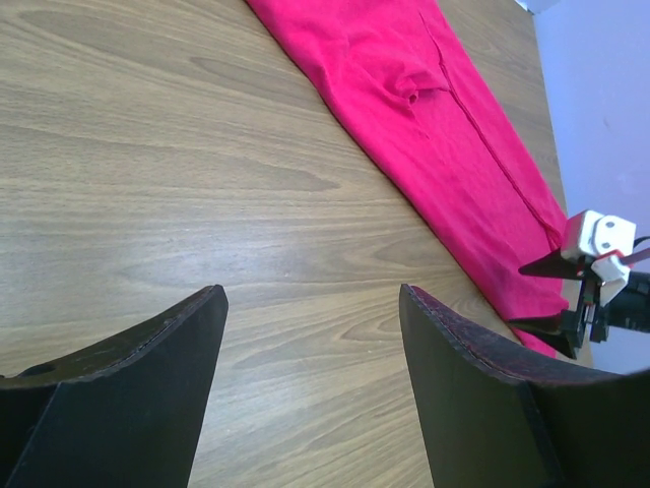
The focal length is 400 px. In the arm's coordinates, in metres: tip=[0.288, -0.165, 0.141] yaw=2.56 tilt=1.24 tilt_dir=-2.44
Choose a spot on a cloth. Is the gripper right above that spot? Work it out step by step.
Cloth: pixel (387, 63)
Going straight down, the gripper lands at: (185, 317)
Gap right in the image ~ 0.169 m
Gap up in the image ~ 0.253 m
Image right, in the arm's axes = (cos(yaw), sin(yaw)) = (cos(2.56), sin(2.56)) = (-0.836, 0.549)
Image up, in the arm's axes = (-sin(yaw), cos(yaw)) = (-0.549, -0.836)
Move = gap right * image right + gap up * image up = 0.169 * (-0.836, 0.549) + 0.253 * (-0.549, -0.836) = (-0.280, -0.119) m
Target = tip + move = (0.288, -0.165) + (-0.280, -0.119) = (0.008, -0.284) m
Length of the move = sqrt((-0.280)**2 + (-0.119)**2) = 0.304 m
Lined up (within 0.02 m)? 0.304 >= 0.02, so no
